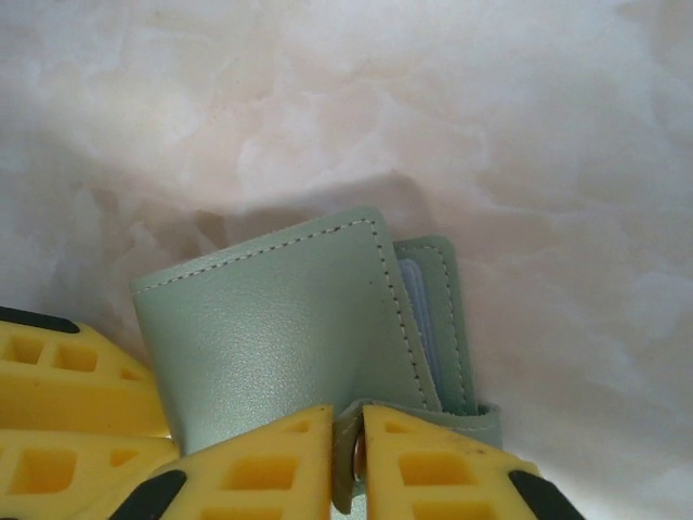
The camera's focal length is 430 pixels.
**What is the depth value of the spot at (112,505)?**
Estimated at 3 inches.

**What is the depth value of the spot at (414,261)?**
Estimated at 4 inches.

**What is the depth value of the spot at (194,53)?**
Estimated at 4 inches.

